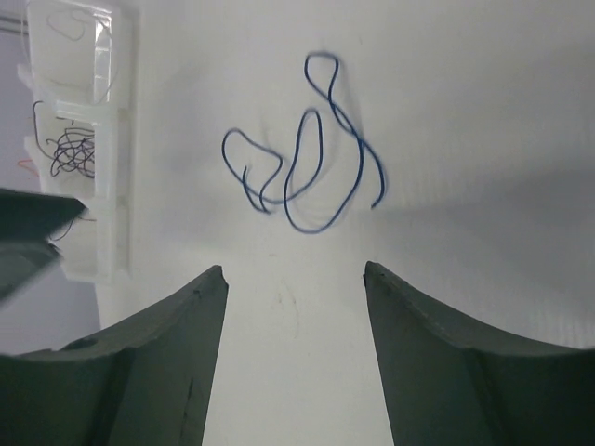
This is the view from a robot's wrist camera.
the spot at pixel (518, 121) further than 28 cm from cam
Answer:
No.
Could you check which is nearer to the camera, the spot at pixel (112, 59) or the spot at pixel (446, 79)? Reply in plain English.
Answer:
The nearer one is the spot at pixel (446, 79).
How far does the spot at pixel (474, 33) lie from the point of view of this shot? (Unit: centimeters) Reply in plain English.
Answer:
The camera is 15.6 cm from the spot at pixel (474, 33).
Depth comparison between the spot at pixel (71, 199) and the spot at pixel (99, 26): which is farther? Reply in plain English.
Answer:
The farther one is the spot at pixel (99, 26).
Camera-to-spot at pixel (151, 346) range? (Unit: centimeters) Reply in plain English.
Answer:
7.4 cm from the camera.
